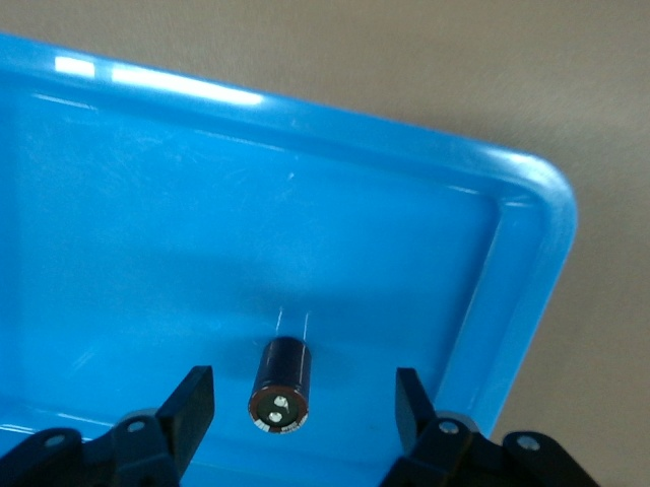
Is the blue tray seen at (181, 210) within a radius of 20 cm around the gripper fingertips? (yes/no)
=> Yes.
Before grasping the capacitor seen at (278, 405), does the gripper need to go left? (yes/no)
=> Yes.
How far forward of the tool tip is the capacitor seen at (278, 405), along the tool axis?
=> In the pointing direction, the distance still to close between the jaws and the capacitor seen at (278, 405) is 2.4 cm.
